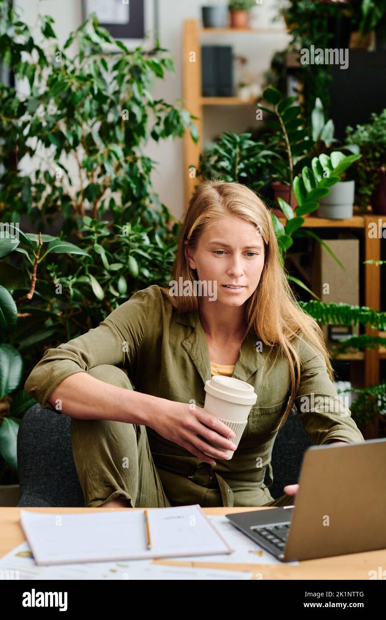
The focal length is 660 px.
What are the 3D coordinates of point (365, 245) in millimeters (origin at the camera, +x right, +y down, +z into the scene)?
(671, -249, 2562)

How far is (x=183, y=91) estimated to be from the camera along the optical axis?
4.48 meters

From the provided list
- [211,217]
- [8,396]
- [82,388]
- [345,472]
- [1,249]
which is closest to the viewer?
[345,472]

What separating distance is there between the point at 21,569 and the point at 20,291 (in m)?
1.35

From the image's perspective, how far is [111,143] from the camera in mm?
2465

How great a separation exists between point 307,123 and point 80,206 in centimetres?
105

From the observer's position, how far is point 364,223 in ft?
8.30

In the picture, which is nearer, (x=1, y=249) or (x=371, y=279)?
(x=1, y=249)

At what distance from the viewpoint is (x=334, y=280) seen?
8.30ft

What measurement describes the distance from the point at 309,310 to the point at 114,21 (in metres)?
3.10

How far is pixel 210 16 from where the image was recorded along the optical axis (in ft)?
13.7

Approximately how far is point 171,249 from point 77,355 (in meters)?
0.94

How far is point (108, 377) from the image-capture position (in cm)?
135

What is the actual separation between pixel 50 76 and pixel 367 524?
201cm

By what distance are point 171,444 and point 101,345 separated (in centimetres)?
28

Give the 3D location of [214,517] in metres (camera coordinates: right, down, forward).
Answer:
(0.03, 0.32, 1.03)

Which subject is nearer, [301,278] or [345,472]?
[345,472]

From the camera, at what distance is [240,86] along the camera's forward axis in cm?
428

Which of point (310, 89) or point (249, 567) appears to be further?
point (310, 89)

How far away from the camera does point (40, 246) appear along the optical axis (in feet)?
6.30

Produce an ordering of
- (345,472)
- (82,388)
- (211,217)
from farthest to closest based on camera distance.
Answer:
(211,217), (82,388), (345,472)

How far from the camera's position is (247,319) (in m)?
1.55

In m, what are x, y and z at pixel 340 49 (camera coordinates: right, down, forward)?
(0.62, -1.10, 2.78)
